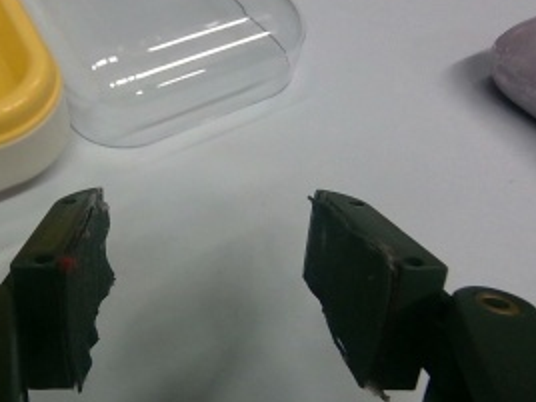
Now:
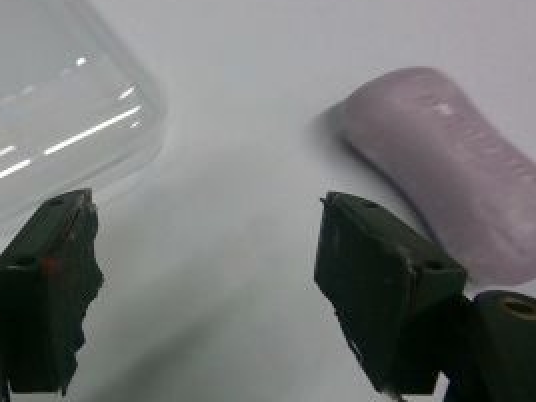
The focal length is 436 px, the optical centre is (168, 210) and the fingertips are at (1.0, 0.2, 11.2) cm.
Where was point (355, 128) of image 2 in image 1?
[513, 63]
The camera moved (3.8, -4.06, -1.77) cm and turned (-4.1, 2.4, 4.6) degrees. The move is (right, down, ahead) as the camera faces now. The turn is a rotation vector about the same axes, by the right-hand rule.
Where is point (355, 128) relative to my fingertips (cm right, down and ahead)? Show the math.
In image 1: (513, 63)
Lens distortion: small
With the camera's turn undone = (513, 63) rotated by (4.1, -2.4, -4.6) degrees = (480, 6)
Disparity in x = 480 - 355 = 125 px
Pixels from centre = 480 - 168 = 312 px
Depth = (focal length · move right - pixels from centre · move ahead) / disparity = (436 · 3.8 - 312 · (-1.77)) / 125 = (1656.8 - (-552.24)) / 125 = 2209.04 / 125 = 17.7 cm
Right of the camera = (x - centre x) · depth / focal length = (355 - 168) · 17.7 / 436 = 7.6 cm
Down from the camera = (y - centre y) · depth / focal length = (128 - 210) · 17.7 / 436 = -3.3 cm
Offset = (right, down, depth) - fingertips = (7.6, -3.3, 17.7) - (1.0, 0.2, 11.2) = (6.6, -3.5, 6.5) cm
Between the fingers? no
